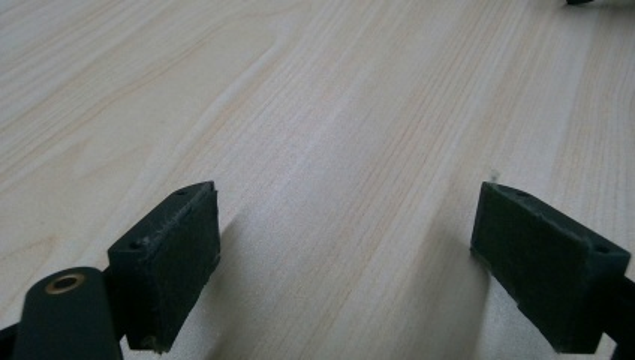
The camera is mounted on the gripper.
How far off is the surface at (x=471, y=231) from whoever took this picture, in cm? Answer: Around 10.5 cm.
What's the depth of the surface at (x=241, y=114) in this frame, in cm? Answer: About 12.8 cm from the camera.
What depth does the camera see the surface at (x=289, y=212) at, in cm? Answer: The surface at (x=289, y=212) sits about 10.9 cm away.
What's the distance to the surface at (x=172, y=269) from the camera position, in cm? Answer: I'd estimate 6.6 cm.
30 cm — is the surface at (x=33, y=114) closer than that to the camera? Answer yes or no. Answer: yes
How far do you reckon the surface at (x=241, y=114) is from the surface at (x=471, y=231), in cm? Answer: Estimated: 9.3 cm.
